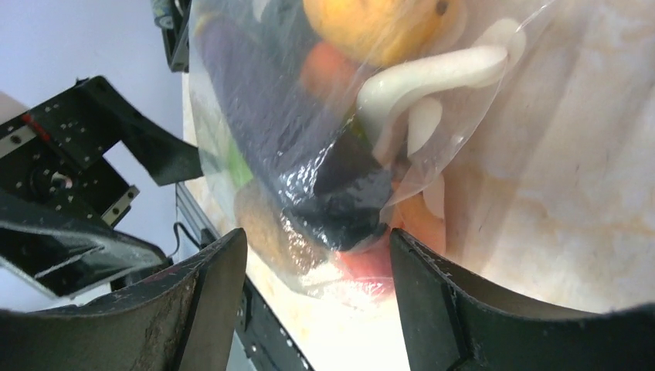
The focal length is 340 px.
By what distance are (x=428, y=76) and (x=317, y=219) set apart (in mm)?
73

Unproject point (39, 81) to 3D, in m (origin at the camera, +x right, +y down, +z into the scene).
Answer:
(-0.472, -0.174, 0.539)

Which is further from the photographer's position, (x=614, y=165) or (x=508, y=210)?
(x=508, y=210)

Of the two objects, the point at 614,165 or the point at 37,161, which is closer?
the point at 614,165

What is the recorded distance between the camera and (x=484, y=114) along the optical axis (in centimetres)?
16.7

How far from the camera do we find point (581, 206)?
0.460 feet

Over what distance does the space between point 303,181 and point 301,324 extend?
0.261 meters

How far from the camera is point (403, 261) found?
0.402ft

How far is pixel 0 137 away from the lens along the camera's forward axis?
0.213 meters

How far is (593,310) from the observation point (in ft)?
0.463

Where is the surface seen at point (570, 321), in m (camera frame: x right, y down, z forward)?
(0.031, 0.017, 0.042)

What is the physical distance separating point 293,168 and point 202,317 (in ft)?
0.246

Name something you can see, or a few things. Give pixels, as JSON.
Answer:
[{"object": "eggplant", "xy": [309, 148]}]

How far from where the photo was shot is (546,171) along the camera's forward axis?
0.489ft

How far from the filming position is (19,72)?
52.2 centimetres

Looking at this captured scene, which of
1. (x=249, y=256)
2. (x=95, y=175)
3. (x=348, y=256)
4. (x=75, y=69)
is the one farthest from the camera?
(x=75, y=69)

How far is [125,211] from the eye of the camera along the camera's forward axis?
277 mm

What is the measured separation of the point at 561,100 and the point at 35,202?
31.2 centimetres
